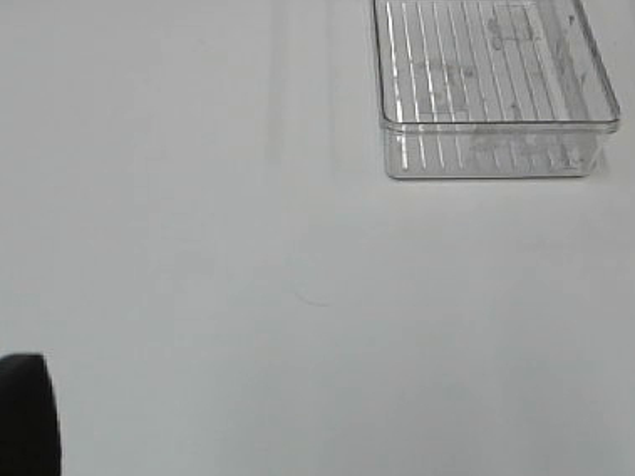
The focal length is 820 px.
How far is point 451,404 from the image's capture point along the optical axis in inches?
15.08

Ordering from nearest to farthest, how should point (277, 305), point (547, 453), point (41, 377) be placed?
point (41, 377), point (547, 453), point (277, 305)

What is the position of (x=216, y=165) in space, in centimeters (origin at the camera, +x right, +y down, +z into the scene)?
(-5.7, -4.2, 47.6)

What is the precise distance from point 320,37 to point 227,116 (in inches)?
3.71

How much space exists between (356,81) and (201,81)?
96 millimetres

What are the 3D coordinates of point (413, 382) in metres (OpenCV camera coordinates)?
(0.045, 0.068, 0.390)

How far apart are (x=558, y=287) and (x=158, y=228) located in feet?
0.698

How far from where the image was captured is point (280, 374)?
1.292ft

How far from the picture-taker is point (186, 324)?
1.351ft

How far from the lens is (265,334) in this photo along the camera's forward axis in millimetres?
407

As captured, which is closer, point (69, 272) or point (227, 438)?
point (227, 438)

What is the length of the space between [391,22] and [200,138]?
164mm

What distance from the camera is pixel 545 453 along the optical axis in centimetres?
36.8

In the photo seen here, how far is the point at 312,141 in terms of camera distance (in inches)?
19.21

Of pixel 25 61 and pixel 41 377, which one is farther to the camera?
pixel 25 61

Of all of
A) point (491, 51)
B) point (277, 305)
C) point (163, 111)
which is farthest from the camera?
point (491, 51)

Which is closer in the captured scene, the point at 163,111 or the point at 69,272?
the point at 69,272

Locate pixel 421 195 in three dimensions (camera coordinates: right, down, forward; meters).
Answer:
(0.059, -0.024, 0.463)

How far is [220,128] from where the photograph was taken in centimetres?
49.5

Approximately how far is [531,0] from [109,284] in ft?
1.145

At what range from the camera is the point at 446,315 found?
1.354ft

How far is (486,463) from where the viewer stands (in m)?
0.365

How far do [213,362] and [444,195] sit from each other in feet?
0.522
